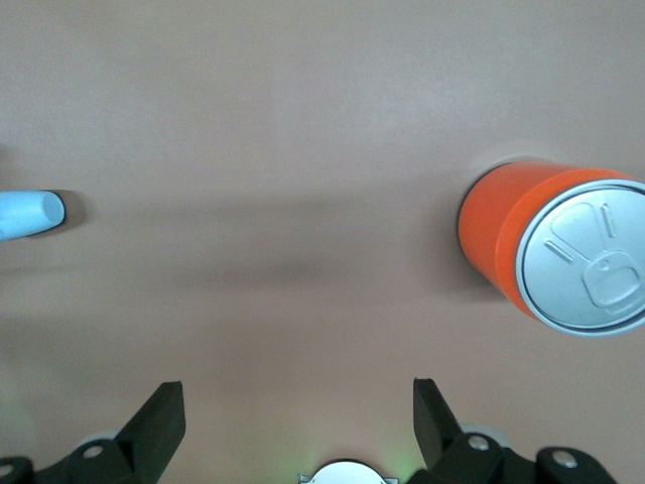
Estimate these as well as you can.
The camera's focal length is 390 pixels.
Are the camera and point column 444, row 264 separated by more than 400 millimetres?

yes

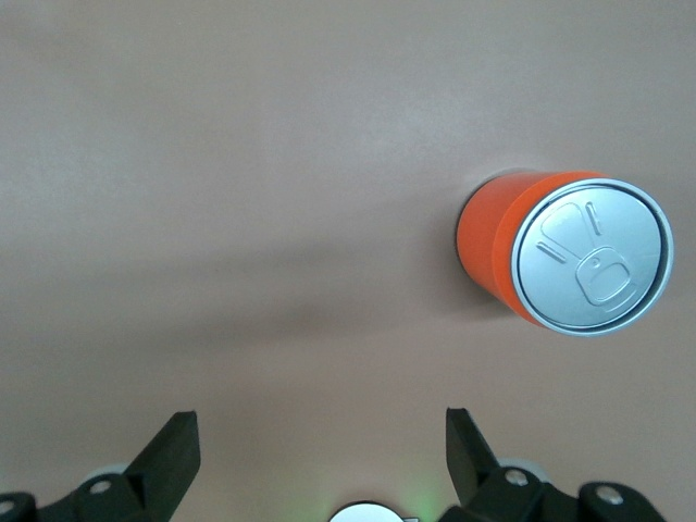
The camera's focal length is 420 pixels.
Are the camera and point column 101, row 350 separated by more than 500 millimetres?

yes

